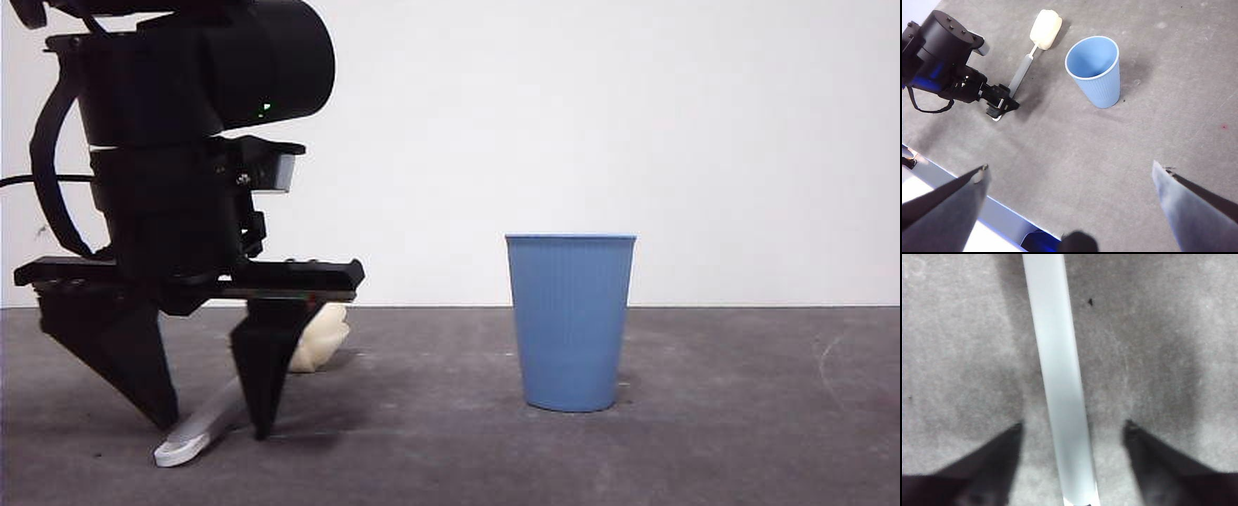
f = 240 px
fingertips to the brush at (1026, 62) along approach axis = 42.8 cm.
the brush at (1026, 62) lateral offset from jaws = Left 10.6 cm.
wrist frame vert delta from the gripper axis to the brush at (1026, 62) = Up 1.1 cm.
